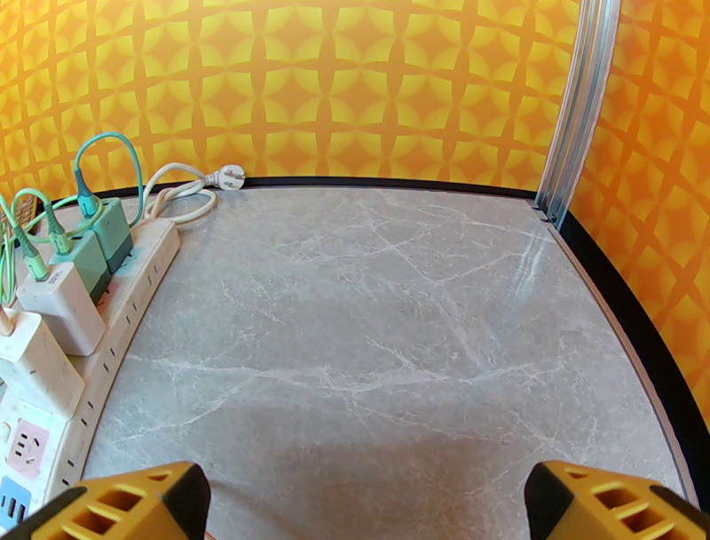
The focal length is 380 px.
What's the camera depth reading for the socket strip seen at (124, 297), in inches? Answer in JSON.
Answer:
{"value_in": 8.6}
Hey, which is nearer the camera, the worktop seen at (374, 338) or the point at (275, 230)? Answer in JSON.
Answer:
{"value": "worktop seen at (374, 338)"}
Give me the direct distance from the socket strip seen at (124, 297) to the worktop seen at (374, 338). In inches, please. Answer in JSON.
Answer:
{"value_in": 7.0}
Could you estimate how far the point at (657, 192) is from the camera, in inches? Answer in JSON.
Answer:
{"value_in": 11.3}
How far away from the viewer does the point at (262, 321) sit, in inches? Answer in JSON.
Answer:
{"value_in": 10.1}
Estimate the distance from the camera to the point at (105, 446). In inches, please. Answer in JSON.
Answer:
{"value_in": 6.5}
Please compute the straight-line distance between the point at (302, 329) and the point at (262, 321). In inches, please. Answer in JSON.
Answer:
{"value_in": 1.2}
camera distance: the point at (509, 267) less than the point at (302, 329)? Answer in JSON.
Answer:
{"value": false}
